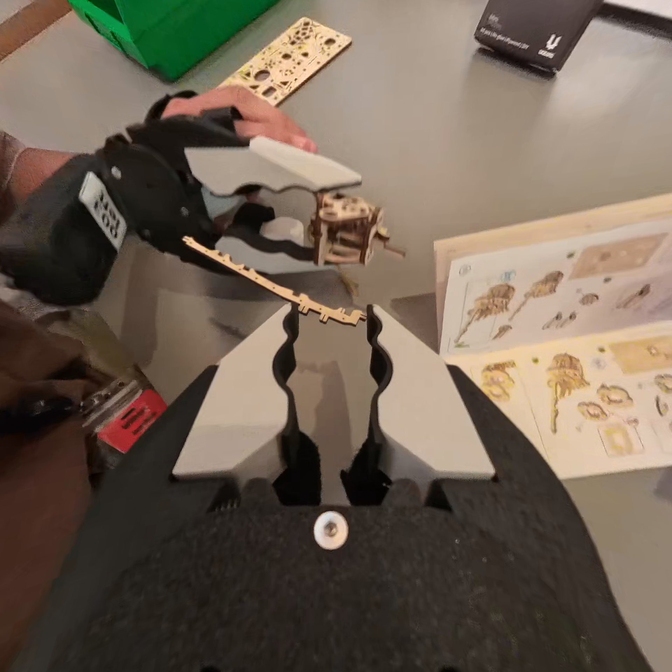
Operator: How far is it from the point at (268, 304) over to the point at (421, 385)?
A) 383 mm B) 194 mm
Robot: B
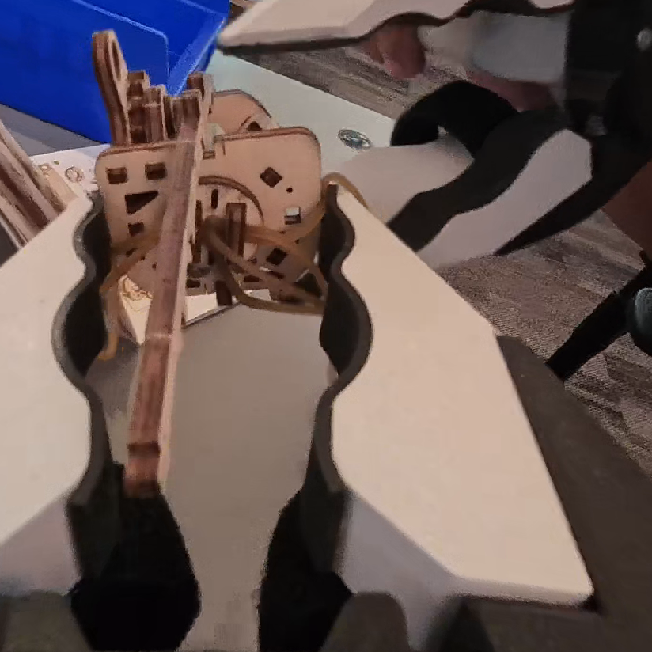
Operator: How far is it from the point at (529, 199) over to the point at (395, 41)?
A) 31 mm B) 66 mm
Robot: B
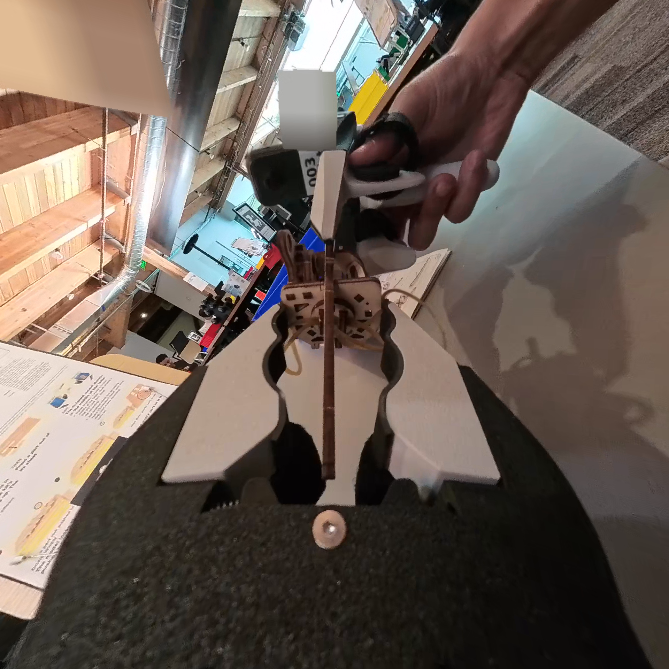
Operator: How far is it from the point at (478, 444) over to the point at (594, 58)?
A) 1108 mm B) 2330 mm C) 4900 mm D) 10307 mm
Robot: B
